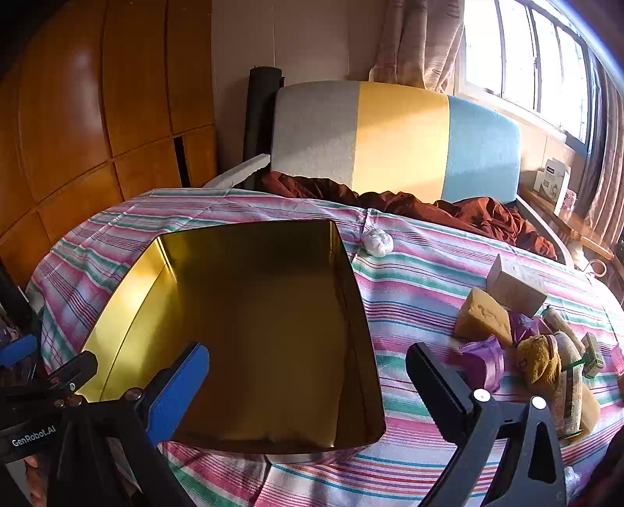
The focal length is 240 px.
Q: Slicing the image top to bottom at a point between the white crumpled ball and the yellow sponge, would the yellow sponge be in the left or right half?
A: Right
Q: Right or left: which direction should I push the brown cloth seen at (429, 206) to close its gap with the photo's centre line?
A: Left
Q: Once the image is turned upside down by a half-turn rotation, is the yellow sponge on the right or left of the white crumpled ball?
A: Left
